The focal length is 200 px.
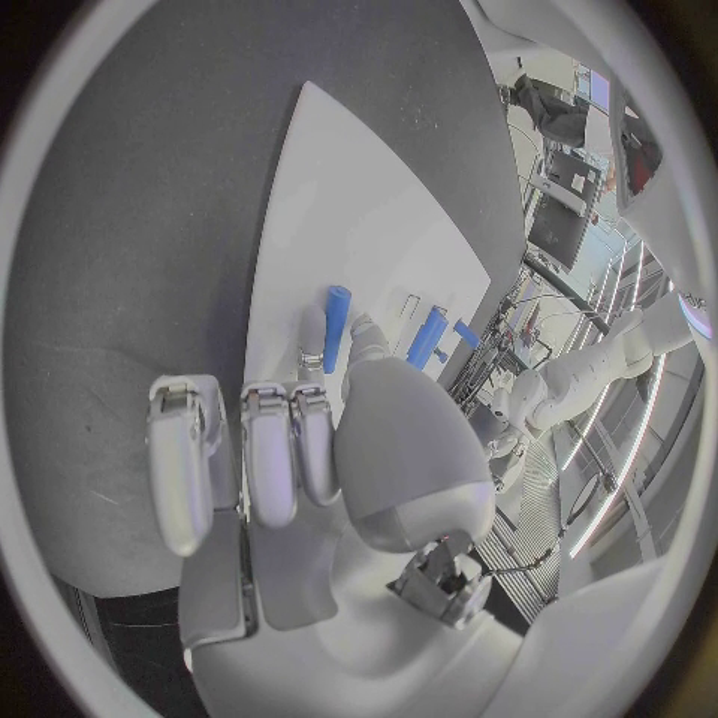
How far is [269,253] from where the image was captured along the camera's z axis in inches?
3.50

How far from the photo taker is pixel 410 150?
0.329ft

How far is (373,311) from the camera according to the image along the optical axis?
0.156m

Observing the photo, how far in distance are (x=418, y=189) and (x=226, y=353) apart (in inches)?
6.03

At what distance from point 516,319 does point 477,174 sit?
30.73 inches

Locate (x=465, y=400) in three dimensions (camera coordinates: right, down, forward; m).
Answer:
(0.429, 0.126, 0.685)

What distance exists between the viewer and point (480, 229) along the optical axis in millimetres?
207

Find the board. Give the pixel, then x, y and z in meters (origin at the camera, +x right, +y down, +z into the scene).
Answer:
[346,196], at (-0.003, -0.070, 0.095)

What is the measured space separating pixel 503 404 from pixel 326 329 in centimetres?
41.0

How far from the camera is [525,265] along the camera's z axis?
48.4 centimetres

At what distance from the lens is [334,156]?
0.080 meters

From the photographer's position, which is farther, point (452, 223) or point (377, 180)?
point (452, 223)

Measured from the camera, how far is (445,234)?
16.2 centimetres

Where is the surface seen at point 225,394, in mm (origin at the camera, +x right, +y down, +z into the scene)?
(-85, 19, 118)

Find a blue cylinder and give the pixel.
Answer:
(335, 328)

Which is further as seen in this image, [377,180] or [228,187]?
[377,180]

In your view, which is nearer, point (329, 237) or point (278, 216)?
point (278, 216)

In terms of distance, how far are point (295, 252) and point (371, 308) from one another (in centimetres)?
7.3

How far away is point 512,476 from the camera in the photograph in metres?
0.318
